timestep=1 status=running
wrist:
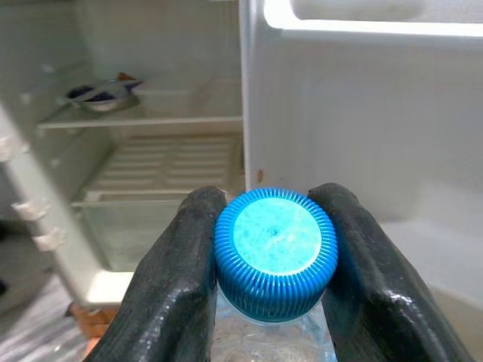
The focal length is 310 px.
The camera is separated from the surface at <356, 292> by six centimetres.
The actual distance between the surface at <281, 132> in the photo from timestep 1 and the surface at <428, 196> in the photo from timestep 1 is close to seventeen centimetres.
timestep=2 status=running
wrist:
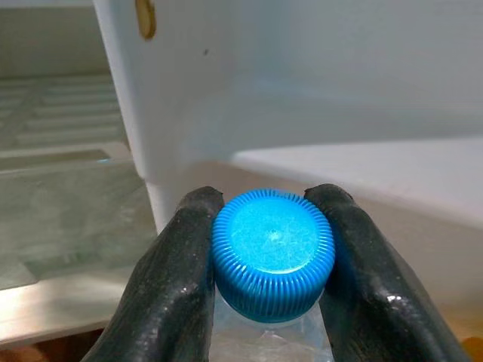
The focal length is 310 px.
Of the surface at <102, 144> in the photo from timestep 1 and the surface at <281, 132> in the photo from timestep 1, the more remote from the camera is the surface at <102, 144> in the photo from timestep 1.
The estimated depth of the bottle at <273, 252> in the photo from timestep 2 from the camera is seven centimetres.
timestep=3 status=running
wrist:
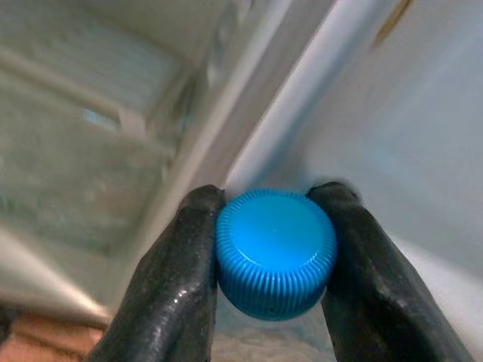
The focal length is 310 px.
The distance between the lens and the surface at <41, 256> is forty centimetres.
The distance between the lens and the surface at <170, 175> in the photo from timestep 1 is seventy centimetres.
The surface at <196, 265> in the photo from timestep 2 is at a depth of six centimetres.
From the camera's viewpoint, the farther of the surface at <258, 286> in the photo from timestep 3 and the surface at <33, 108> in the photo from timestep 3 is the surface at <33, 108> in the photo from timestep 3.
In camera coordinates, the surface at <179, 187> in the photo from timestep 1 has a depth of sixty-six centimetres.
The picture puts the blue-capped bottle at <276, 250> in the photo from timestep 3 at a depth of seven centimetres.
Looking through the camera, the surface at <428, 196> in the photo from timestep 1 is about thirty-one centimetres away.
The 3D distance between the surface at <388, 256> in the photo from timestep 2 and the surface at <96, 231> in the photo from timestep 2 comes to forty-seven centimetres.
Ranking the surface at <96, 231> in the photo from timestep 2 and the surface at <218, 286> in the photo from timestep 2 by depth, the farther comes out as the surface at <96, 231> in the photo from timestep 2.
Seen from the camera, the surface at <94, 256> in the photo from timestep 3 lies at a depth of forty-four centimetres.
